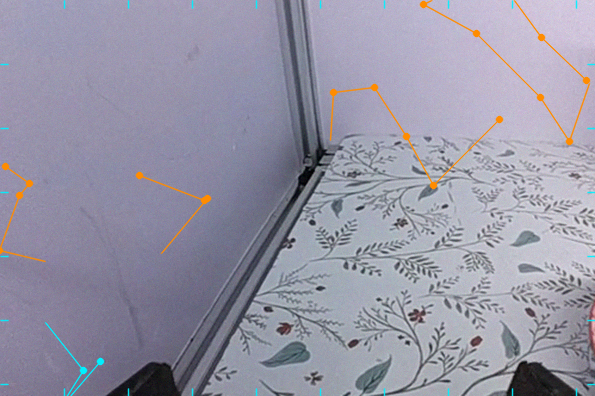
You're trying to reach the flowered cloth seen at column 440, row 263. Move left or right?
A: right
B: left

A: right

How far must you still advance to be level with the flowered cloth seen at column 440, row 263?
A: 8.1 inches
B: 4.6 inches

A: 8.1 inches

